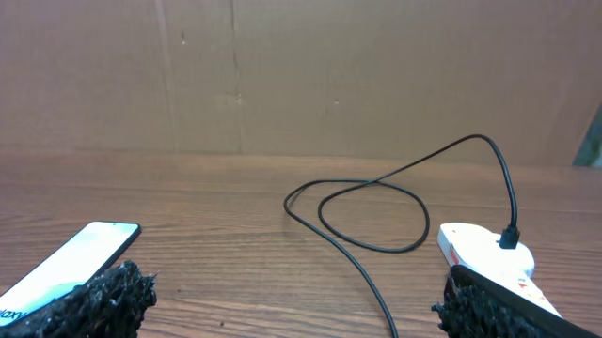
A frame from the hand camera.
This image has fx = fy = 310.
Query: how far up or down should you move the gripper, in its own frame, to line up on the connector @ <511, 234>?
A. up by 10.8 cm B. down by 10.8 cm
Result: B
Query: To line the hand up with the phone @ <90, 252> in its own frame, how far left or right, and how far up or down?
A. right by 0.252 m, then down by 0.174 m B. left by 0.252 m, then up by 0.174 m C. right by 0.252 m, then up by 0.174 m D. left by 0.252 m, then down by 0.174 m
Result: D
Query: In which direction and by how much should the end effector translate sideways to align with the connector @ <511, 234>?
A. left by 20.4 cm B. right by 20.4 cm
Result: B
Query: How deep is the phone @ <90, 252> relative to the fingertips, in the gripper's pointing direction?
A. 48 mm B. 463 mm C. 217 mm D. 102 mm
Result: C
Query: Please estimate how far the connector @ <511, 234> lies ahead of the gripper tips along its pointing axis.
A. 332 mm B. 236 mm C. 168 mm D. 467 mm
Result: C
